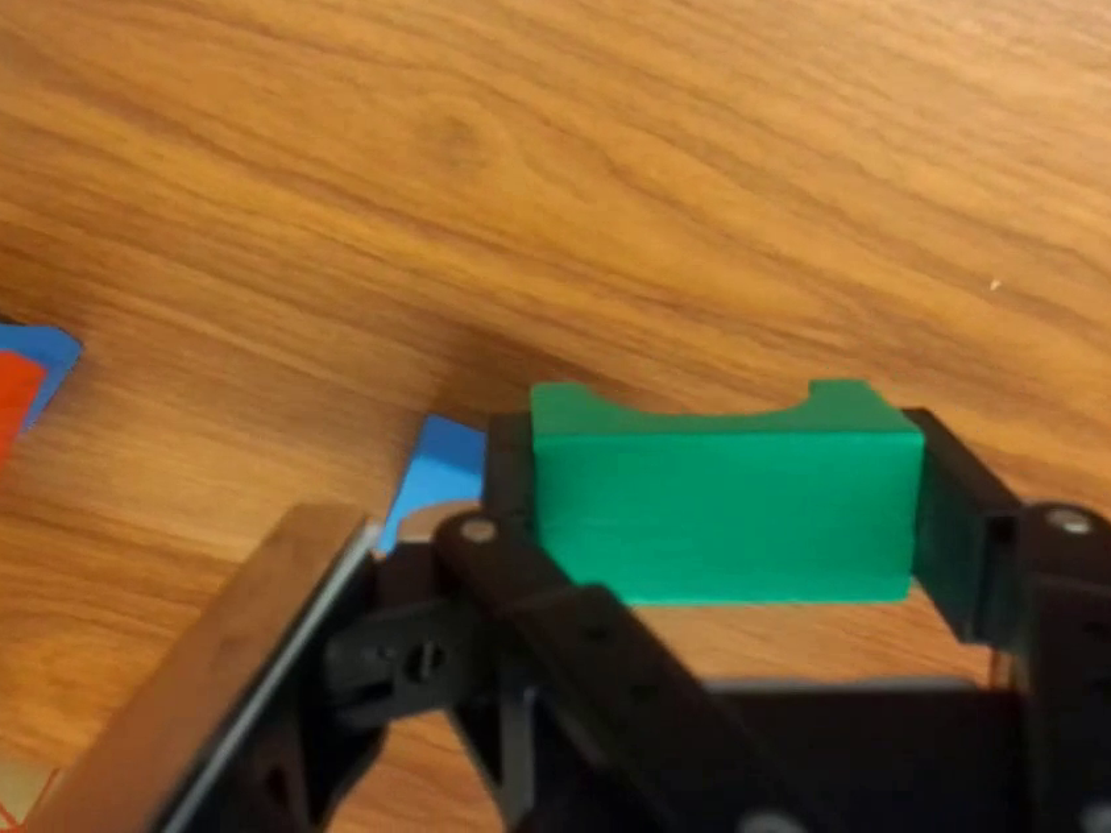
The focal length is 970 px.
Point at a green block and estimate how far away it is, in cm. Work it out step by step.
Pixel: (745, 508)
Edge pixels: (727, 416), (729, 602)
Size in the image = sqrt((729 - 727)**2 + (602 - 416)**2) = 186 px
Actual size ~ 3.0 cm
Distance from the camera = focal length * actual size / size in the image = 970 * 3.0 / 186 = 15.6 cm
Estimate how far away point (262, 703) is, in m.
0.090
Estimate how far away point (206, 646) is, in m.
0.098
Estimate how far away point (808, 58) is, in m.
0.232
